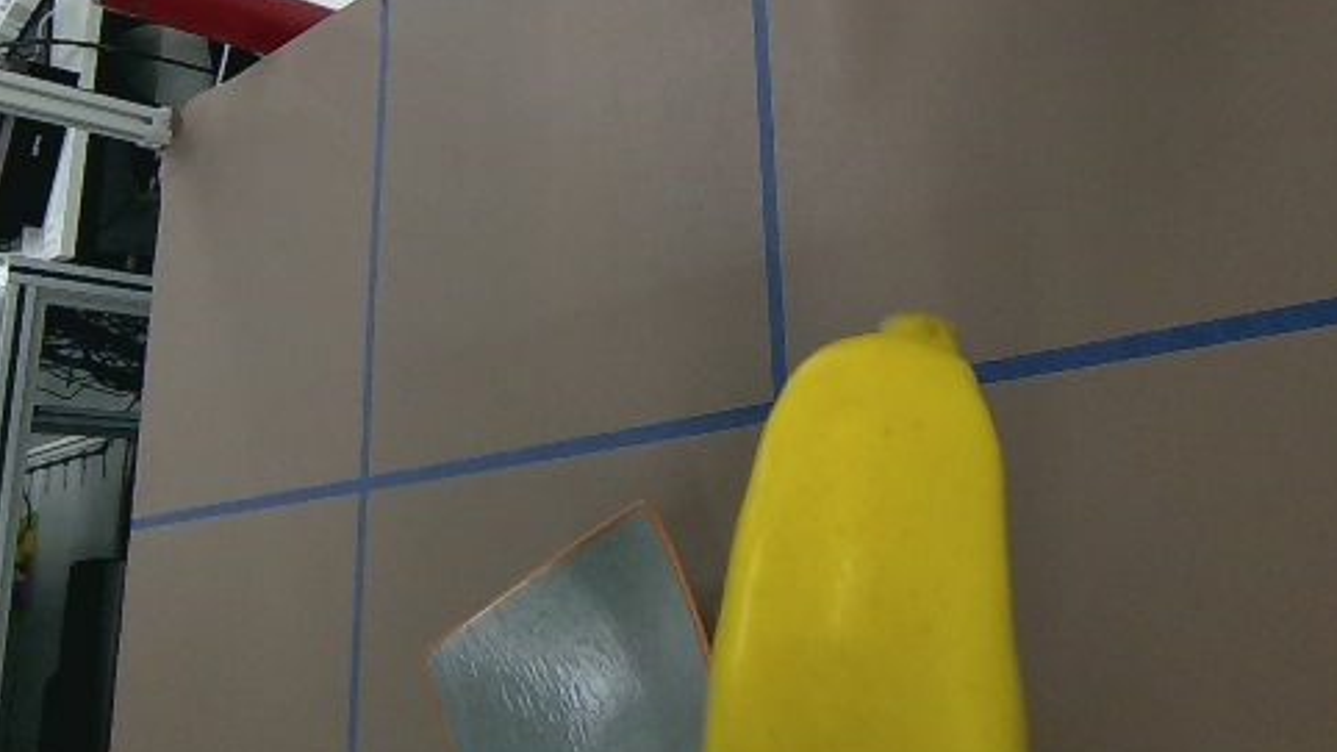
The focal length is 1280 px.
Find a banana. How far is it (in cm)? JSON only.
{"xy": [866, 750], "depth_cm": 13.6}
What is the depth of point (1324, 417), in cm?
48.1
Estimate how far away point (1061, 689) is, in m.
0.53
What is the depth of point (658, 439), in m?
0.72
